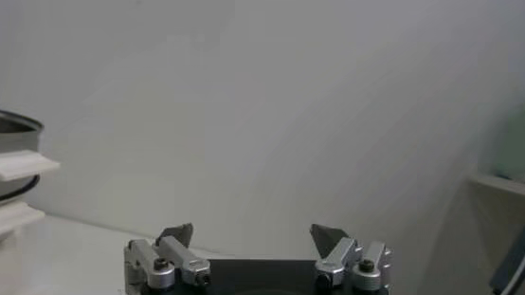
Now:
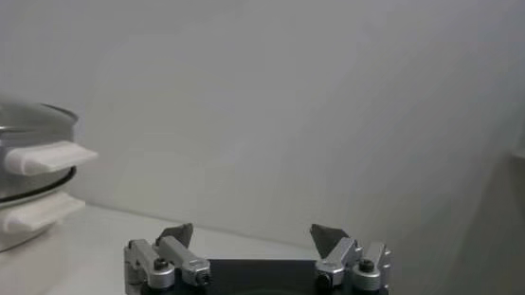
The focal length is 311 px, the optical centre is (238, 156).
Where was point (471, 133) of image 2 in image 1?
[433, 157]
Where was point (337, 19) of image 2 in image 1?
[310, 44]
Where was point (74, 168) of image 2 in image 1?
[37, 177]
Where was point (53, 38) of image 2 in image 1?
[29, 46]
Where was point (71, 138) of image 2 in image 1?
[35, 148]
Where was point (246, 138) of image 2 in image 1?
[219, 154]
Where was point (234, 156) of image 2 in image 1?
[206, 172]
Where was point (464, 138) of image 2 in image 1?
[427, 163]
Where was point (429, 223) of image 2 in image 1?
[395, 244]
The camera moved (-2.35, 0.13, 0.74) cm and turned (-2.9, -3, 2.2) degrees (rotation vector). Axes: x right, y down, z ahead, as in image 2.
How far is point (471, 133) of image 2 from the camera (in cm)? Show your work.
Same point in image 1: (433, 157)
Lens distortion: small
Without the rotation = (433, 157) rotated by (2.9, 3, -2.2) degrees = (456, 133)
Shift in x = 456 - 471 = -15 px
Pixels from centre = 456 - 238 = 218 px
Depth = (focal length * move right - pixels from centre * move ahead) / shift = (311 * (-2.35) - 218 * 0.74) / (-15) = (-730.85 - 161.32) / (-15) = -892.17 / (-15) = 59.5 cm
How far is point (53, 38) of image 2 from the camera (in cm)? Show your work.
Same point in image 1: (29, 46)
Lens distortion: small
Without the rotation = (29, 46) rotated by (2.9, 3, -2.2) degrees = (44, 40)
Shift in x = 44 - 53 = -9 px, too small to triangulate
Estimated depth ≈ 62.6 cm
